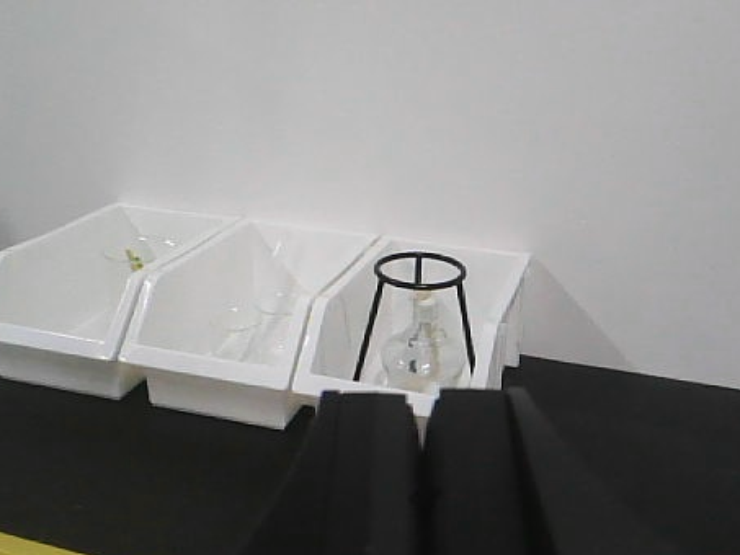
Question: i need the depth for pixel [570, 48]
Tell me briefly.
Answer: Pixel [570, 48] is at a depth of 28.1 inches.

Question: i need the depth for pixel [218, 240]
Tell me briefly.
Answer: Pixel [218, 240] is at a depth of 32.2 inches.

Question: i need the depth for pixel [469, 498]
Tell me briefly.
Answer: Pixel [469, 498] is at a depth of 3.6 inches.

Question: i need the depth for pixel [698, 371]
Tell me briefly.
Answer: Pixel [698, 371] is at a depth of 30.9 inches.

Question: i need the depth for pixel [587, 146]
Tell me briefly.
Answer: Pixel [587, 146] is at a depth of 29.2 inches.

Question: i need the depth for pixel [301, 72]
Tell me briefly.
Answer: Pixel [301, 72] is at a depth of 31.7 inches.

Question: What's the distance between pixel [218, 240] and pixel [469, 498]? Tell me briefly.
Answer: The direct distance between pixel [218, 240] and pixel [469, 498] works out to 29.4 inches.

